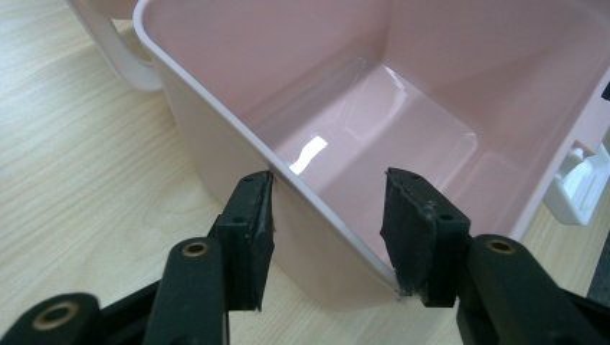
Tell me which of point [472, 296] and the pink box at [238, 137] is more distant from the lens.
the pink box at [238, 137]
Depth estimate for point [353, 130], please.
26.3 centimeters
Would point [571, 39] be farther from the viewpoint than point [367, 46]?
no
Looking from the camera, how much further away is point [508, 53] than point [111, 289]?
3.9 centimeters
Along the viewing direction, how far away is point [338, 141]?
25.5 centimeters
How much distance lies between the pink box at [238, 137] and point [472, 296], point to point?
7.6 centimeters
